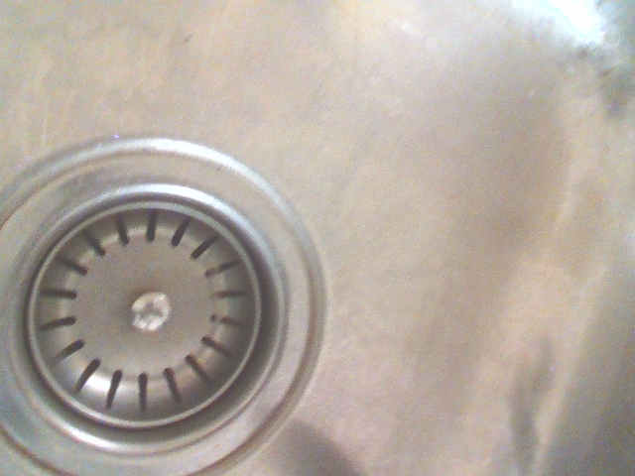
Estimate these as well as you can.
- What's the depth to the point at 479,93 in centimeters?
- ~21.5 cm
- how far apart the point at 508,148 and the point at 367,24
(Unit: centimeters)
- ~6.9 cm
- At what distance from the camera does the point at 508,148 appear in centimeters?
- ~22.1 cm
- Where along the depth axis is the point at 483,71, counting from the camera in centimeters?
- ~21.5 cm
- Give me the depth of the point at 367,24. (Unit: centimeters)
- ~19.8 cm
